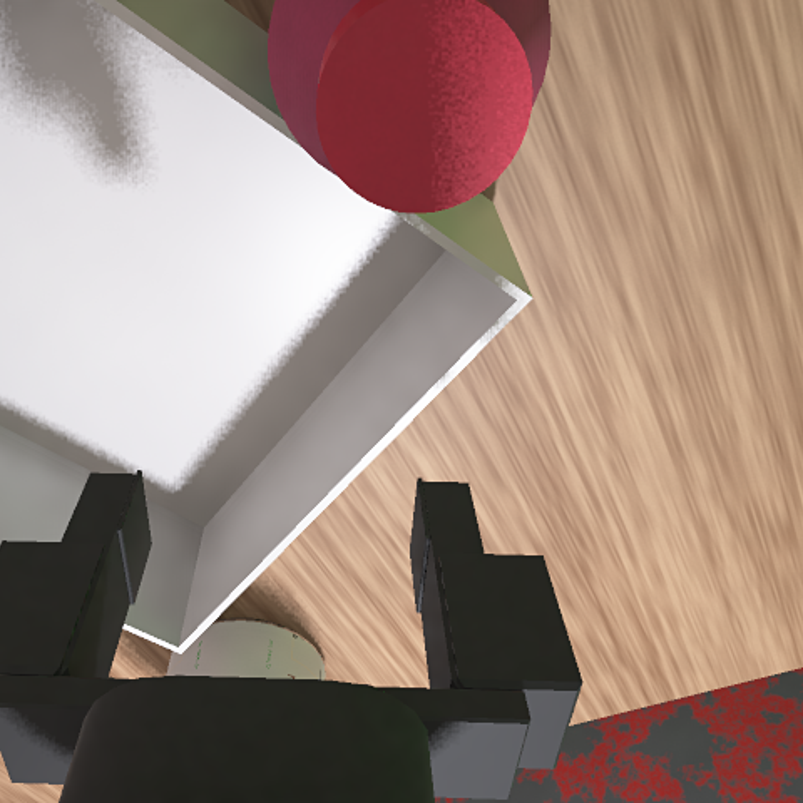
Moving straight along its axis, the tool tip reaches the level of the bin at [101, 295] after 9.6 cm.
Out of the bottle and the point at [768, 57], the TCP is closer to the bottle.
The left-right offset of the bin with respect to the end effector is 6.5 cm to the left.
